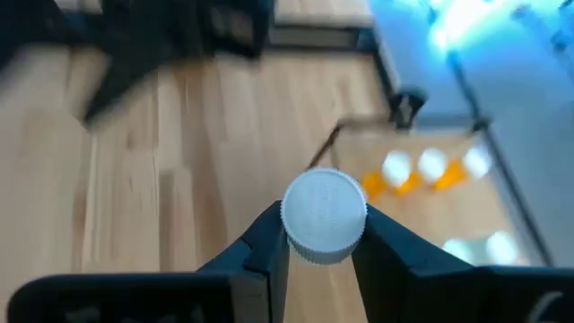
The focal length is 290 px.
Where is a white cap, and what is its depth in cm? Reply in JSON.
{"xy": [324, 205], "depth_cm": 8.5}
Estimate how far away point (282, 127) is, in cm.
49.1
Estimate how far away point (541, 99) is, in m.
2.102
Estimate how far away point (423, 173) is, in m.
0.267
